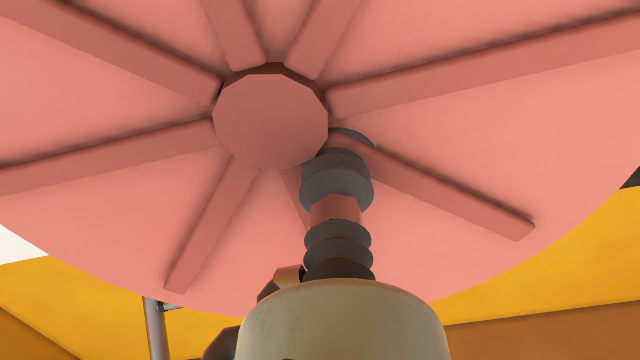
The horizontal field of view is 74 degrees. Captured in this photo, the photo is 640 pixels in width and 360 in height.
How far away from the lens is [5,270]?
6.611 feet

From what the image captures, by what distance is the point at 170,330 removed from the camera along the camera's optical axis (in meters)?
2.413

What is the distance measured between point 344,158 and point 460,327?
2488 mm

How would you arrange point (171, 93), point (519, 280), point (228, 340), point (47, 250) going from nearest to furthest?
point (228, 340)
point (171, 93)
point (47, 250)
point (519, 280)

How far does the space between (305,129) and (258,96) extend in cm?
1.4

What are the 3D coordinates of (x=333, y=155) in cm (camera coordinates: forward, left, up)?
(11.1, -0.4, 0.6)

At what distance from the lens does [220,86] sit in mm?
103

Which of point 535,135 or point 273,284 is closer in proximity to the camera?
point 273,284

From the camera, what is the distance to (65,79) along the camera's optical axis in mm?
106

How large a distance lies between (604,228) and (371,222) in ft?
6.707

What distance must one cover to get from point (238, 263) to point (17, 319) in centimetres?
279.6

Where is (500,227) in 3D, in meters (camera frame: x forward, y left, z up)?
(0.134, -0.057, -0.015)

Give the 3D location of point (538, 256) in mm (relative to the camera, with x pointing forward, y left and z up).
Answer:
(1931, -990, -347)

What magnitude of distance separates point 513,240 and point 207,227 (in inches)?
3.89

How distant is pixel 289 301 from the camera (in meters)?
0.070

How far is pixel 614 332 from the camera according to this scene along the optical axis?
2.106 m

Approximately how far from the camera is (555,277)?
2045mm

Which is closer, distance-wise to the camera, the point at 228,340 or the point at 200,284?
the point at 228,340

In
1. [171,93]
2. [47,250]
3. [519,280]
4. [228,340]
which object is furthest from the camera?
[519,280]

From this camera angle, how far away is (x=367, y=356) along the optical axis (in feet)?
0.202

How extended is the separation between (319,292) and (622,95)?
9.3cm

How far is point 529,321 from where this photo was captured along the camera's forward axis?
7.400 feet

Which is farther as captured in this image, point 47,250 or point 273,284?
point 47,250
